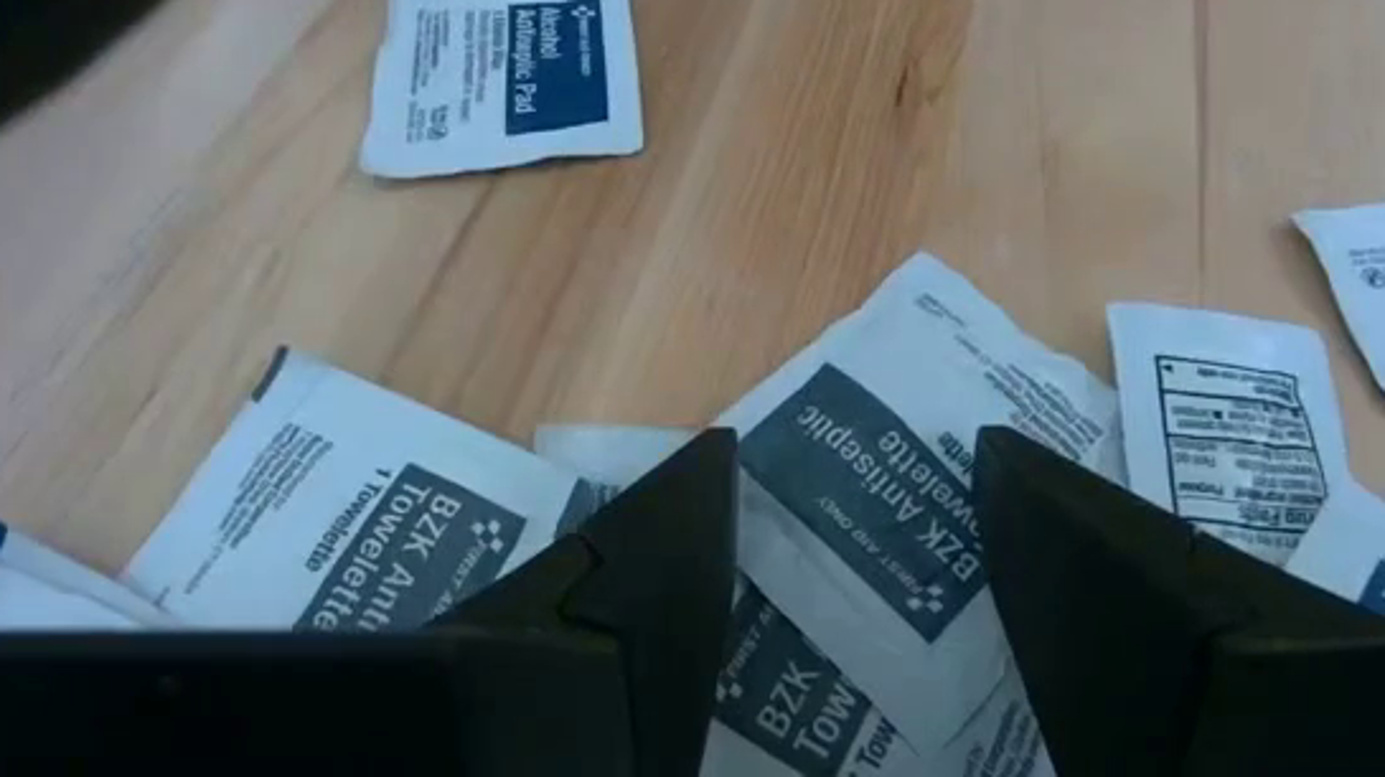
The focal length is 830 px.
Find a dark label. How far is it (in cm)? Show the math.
Position in the image: (834, 455)
Edges: (780, 404), (978, 591)
Apparent size = sqrt((978 - 780)^2 + (591 - 404)^2) = 272 px
Physical size: about 3.7 cm
Depth = focal length * physical size / apparent size = 830 * 3.7 / 272 = 11.3 cm
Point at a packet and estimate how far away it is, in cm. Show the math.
Position in the image: (506, 69)
Edges: (374, 84), (637, 65)
Apparent size = sqrt((637 - 374)^2 + (84 - 65)^2) = 264 px
Physical size: about 5.1 cm
Depth = focal length * physical size / apparent size = 830 * 5.1 / 264 = 16.0 cm
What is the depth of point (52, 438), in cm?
12.1
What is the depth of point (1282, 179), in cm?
14.1
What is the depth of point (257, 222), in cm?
14.2
